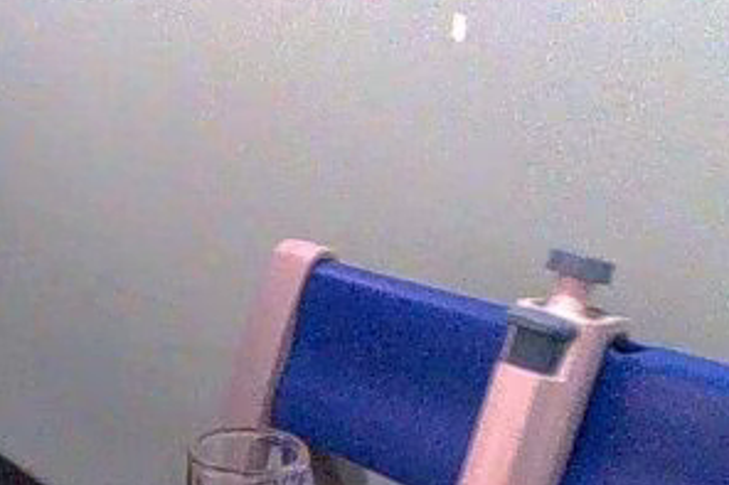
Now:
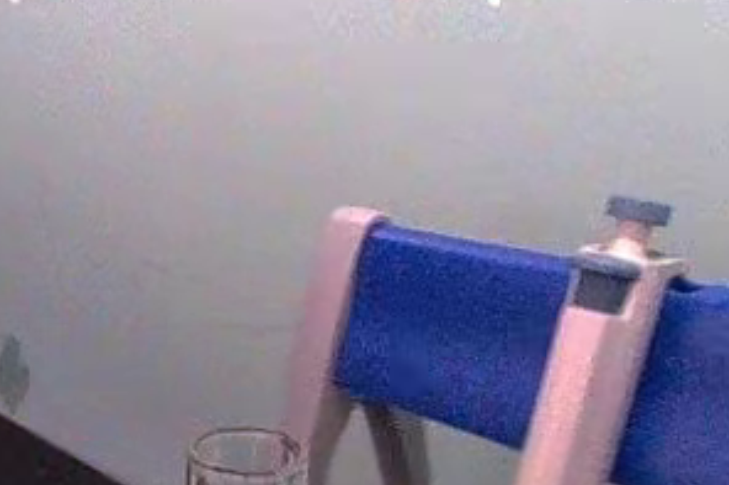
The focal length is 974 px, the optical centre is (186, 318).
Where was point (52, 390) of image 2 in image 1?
[7, 402]
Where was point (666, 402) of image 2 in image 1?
[598, 466]
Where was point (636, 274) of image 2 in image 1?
[573, 333]
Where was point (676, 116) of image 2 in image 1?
[632, 164]
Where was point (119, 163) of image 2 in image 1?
[81, 179]
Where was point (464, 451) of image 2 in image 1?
out of view
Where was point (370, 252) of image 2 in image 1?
[313, 288]
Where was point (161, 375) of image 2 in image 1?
[114, 396]
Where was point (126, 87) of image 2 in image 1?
[91, 101]
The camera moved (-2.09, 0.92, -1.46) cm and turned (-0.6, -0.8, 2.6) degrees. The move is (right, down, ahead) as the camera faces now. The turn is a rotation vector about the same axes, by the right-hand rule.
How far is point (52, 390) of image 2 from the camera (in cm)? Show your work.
Same point in image 1: (7, 402)
Lens distortion: small
Without the rotation = (7, 402) rotated by (0.6, 0.8, -2.6) degrees = (25, 399)
Shift in x = 25 - 52 = -27 px
Pixels from centre = 25 - 186 = -161 px
Depth = (focal length × move right - pixels from centre × move ahead) / shift = (974 × (-2.09) - (-161) × (-1.46)) / (-27) = (-2035.66 - 235.06) / (-27) = -2270.72 / (-27) = 84.1 cm
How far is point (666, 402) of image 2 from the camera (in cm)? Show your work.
Same point in image 1: (598, 466)
Lens distortion: small
Without the rotation = (598, 466) rotated by (0.6, 0.8, -2.6) degrees = (620, 437)
Shift in x = 620 - 666 = -46 px
Pixels from centre = 620 - 186 = 434 px
Depth = (focal length × move right - pixels from centre × move ahead) / shift = (974 × (-2.09) - 434 × (-1.46)) / (-46) = (-2035.66 - (-633.64)) / (-46) = -1402.02 / (-46) = 30.5 cm
